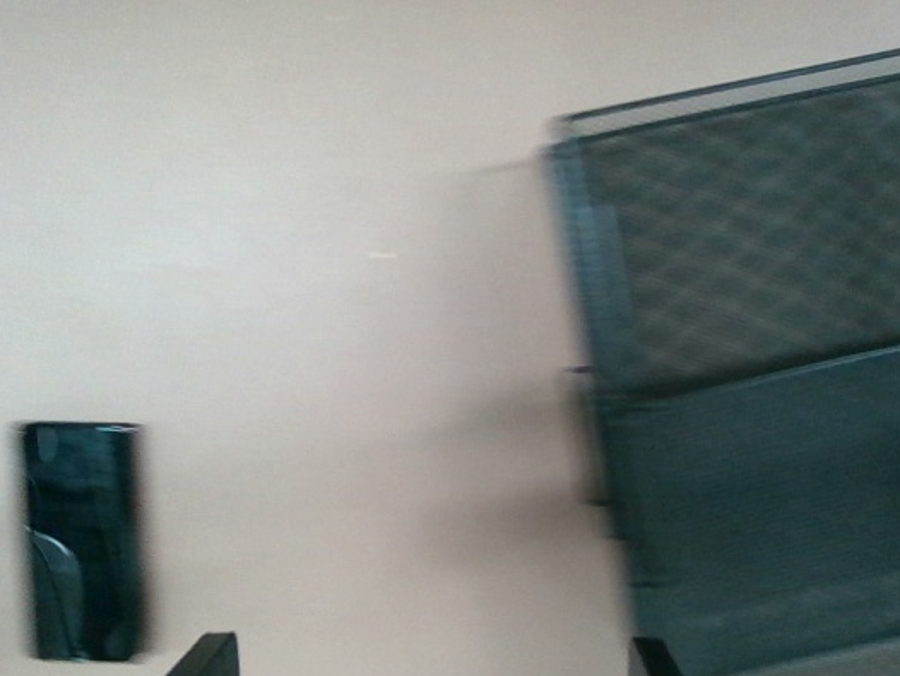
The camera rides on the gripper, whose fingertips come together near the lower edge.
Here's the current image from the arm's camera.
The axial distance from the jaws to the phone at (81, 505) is 253 mm.
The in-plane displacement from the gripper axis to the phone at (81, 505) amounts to 242 mm to the left and 28 mm down.
